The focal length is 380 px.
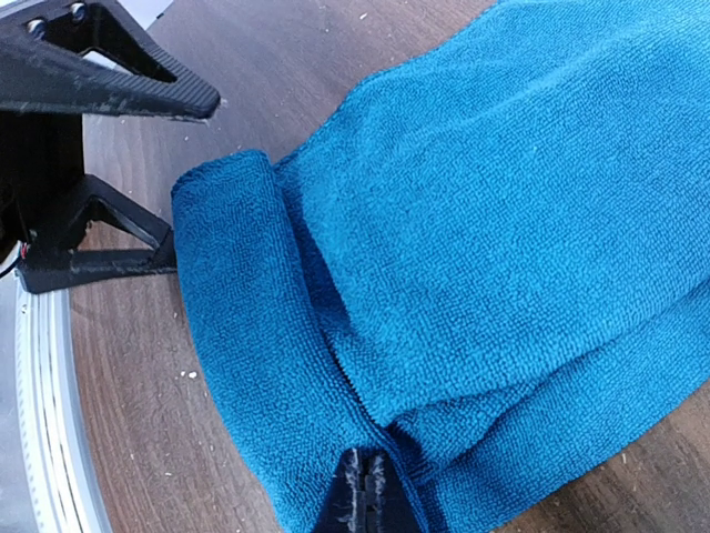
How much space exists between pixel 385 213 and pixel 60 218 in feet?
0.471

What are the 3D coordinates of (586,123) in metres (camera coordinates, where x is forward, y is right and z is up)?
(0.084, 0.061, 0.038)

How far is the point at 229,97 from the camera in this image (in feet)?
0.648

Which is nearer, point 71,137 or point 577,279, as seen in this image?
point 577,279

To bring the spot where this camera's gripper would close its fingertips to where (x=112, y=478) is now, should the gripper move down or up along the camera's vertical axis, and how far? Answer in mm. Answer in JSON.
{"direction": "down", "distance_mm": 67}

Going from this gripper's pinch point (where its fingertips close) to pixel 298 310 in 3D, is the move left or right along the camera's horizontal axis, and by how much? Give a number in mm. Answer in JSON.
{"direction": "left", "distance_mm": 19}

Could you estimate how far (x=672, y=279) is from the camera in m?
0.065

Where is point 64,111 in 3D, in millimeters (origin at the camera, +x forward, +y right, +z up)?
(76, -82, 42)

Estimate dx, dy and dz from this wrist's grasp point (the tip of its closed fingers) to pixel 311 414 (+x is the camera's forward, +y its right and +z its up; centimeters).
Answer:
(0.1, -1.5, 1.5)

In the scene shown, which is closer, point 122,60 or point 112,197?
point 122,60

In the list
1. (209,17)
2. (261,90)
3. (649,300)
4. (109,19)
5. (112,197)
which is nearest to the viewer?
(649,300)

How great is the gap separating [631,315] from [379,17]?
17.2 centimetres

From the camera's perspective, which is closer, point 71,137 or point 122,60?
point 122,60

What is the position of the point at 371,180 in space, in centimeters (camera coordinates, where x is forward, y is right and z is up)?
(11.5, 0.3, 2.6)

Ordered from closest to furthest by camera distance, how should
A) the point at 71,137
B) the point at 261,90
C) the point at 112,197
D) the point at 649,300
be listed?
the point at 649,300
the point at 71,137
the point at 112,197
the point at 261,90

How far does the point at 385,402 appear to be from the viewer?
8.7cm

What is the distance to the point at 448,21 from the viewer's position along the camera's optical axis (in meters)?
0.141

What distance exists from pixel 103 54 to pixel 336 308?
123 millimetres

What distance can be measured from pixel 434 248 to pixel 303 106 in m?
0.106

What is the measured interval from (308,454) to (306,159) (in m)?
0.103

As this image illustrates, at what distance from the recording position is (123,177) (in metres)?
0.238

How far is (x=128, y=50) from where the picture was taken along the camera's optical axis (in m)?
0.095

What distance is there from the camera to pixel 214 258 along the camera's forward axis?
0.120m

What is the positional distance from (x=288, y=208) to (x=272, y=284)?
0.036m

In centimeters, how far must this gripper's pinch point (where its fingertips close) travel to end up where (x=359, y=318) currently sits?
4.1

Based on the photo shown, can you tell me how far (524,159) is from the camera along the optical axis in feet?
0.298

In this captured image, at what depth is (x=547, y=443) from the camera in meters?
0.075
